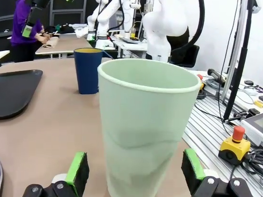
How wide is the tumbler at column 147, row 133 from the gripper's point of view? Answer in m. Around 0.070 m
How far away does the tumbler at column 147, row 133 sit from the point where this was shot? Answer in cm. Around 12.1 cm
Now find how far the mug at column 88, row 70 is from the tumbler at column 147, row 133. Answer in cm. Around 34.2 cm
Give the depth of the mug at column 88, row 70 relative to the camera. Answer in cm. Around 41.9 cm
